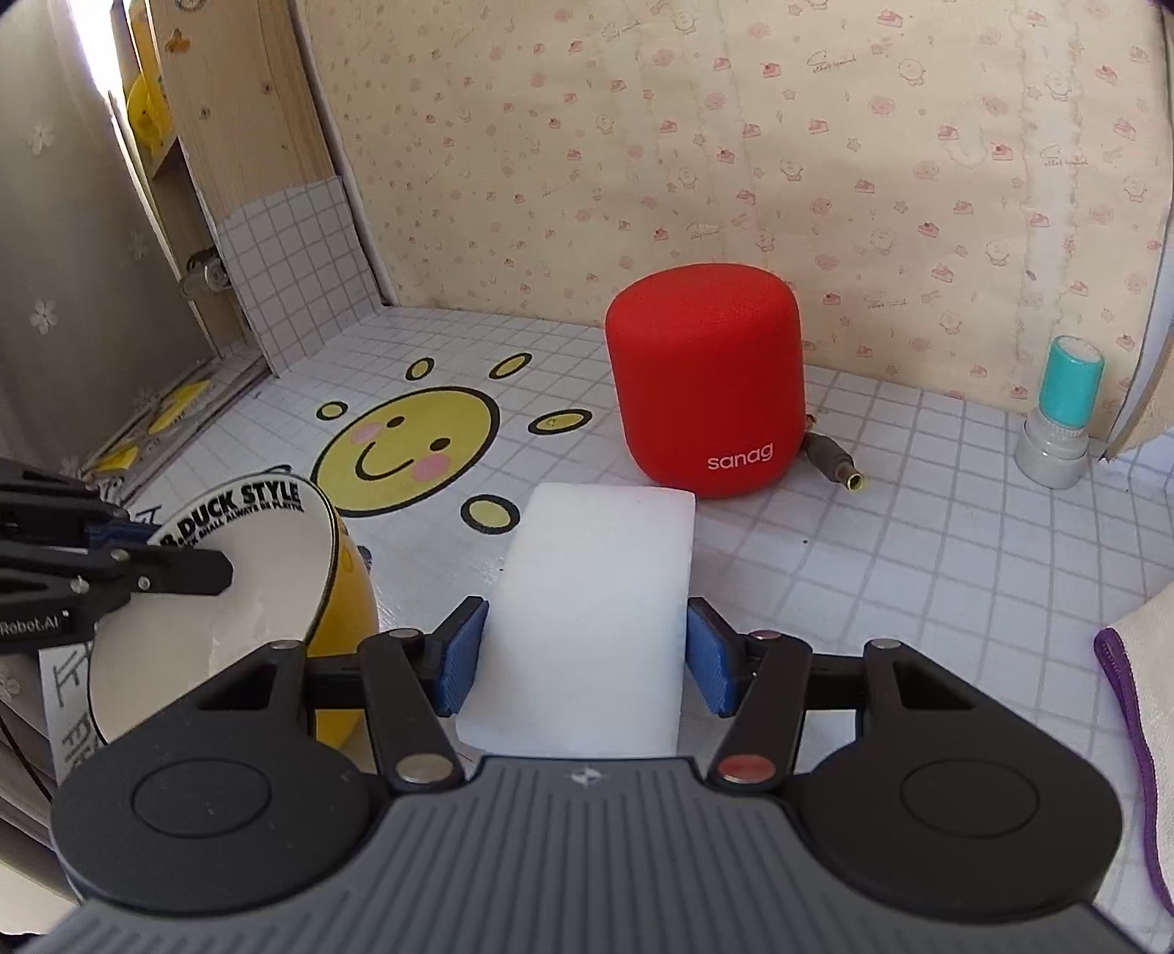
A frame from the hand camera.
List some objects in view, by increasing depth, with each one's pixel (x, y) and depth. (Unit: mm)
1. red speaker: [706, 359]; 180 mm
2. black cable connector: [826, 455]; 205 mm

